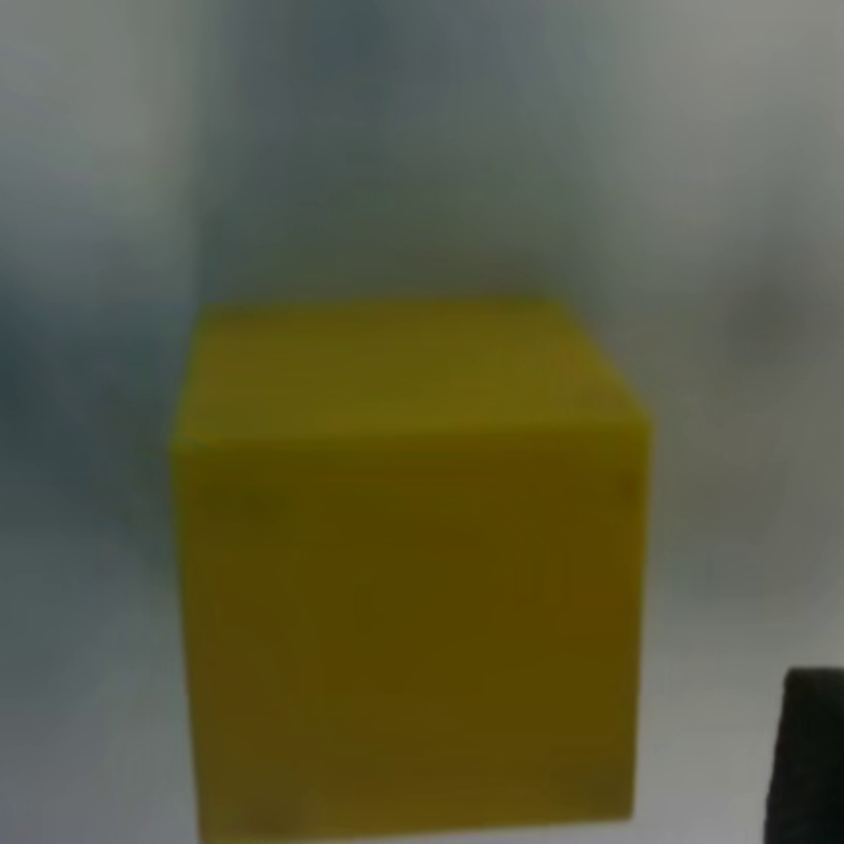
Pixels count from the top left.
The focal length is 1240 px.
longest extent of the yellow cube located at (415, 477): 0.06 m
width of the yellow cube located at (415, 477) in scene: 0.04 m
